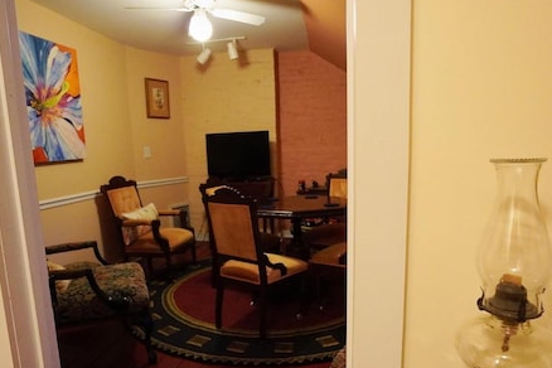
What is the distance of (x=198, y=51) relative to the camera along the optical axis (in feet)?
16.1

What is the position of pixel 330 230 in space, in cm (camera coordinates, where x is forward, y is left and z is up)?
(356, -51, -44)

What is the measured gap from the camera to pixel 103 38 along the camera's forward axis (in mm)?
4052

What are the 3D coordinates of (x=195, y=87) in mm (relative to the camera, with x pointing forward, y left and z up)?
(5169, 1097, 1298)

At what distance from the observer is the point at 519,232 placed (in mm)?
657

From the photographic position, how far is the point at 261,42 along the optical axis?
4.66 metres

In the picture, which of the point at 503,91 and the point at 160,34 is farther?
the point at 160,34

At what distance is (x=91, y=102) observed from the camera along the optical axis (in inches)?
149

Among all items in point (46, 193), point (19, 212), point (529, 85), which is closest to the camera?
point (529, 85)

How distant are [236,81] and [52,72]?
2.34 meters

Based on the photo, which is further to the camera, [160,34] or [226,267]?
[160,34]

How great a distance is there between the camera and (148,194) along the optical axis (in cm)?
462

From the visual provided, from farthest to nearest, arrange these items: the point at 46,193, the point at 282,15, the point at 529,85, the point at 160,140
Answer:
the point at 160,140
the point at 282,15
the point at 46,193
the point at 529,85

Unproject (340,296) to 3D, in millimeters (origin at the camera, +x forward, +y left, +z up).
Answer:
(3132, -544, -958)

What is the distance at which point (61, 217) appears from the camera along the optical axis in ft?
10.7

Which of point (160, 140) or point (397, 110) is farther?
point (160, 140)

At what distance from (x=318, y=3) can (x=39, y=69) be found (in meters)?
2.38

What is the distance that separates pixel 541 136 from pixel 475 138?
0.35 ft

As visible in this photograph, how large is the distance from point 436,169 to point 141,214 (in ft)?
11.6

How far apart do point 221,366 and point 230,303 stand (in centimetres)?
88

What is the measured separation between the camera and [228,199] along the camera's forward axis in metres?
2.39

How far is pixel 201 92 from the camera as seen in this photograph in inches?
203

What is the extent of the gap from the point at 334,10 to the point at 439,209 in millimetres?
2876
